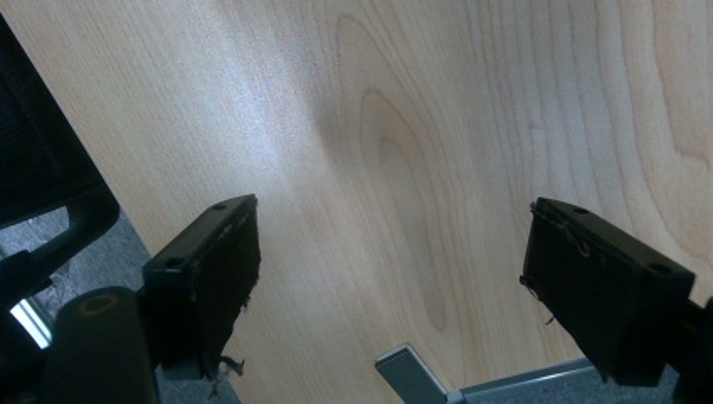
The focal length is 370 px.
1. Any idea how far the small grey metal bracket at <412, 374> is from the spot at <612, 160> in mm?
144 mm.
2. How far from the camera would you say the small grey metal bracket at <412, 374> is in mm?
197 mm.
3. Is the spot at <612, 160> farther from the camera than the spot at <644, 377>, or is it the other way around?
The spot at <612, 160>.
